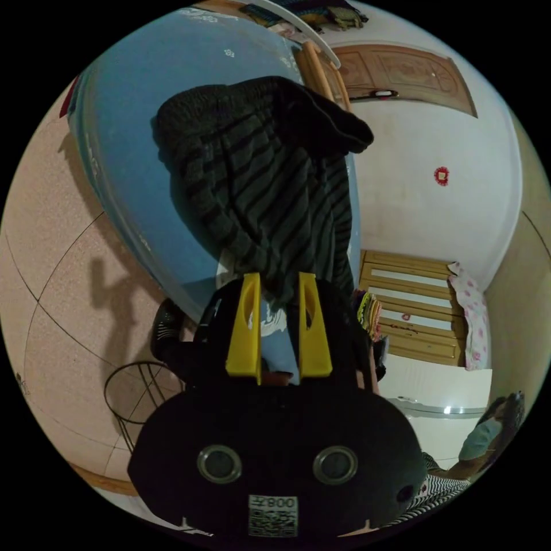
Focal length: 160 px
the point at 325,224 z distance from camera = 35 cm
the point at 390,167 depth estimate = 165 cm
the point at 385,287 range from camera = 245 cm
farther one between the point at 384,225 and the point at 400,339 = the point at 384,225
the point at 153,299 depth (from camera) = 68 cm
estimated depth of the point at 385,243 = 270 cm
